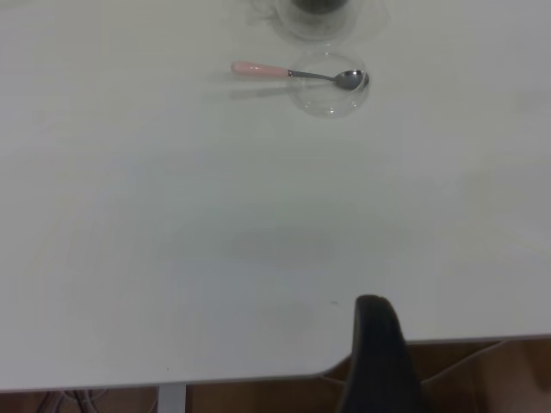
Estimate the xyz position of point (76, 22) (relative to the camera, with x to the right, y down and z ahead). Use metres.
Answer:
(-0.242, -0.225, 0.628)

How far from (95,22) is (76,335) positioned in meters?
0.371

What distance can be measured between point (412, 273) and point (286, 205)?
0.137 m

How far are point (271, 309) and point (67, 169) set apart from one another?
0.255 m

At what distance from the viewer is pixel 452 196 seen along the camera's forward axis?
1.715ft

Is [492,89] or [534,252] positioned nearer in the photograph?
[534,252]

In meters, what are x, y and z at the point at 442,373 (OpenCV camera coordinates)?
(0.424, 0.426, 1.404)

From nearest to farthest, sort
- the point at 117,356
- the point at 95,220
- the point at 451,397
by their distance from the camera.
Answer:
the point at 117,356 < the point at 95,220 < the point at 451,397

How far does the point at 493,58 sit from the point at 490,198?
0.584ft

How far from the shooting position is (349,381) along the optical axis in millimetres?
89

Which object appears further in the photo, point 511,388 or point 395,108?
point 511,388

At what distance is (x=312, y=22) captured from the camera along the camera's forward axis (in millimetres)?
606

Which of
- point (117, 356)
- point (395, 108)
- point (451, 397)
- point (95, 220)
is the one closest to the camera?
point (117, 356)

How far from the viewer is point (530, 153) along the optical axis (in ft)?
1.779

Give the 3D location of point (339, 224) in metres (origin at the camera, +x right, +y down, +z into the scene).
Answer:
(0.057, 0.011, 0.512)

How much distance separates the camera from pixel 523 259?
494 mm

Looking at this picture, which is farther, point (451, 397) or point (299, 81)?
point (451, 397)

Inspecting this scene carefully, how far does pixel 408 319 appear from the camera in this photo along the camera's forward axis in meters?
0.472

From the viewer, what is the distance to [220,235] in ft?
1.669

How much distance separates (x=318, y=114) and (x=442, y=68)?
0.496ft

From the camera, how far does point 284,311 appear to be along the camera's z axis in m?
0.476

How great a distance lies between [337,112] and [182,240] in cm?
21.5

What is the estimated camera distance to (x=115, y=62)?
1.972 ft
